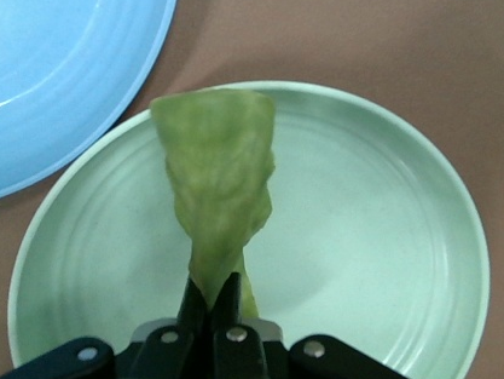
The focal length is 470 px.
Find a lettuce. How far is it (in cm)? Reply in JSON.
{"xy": [214, 183], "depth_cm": 14.0}
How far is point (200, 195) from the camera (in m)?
0.14
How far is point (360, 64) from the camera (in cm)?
20.5
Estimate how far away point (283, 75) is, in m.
0.20
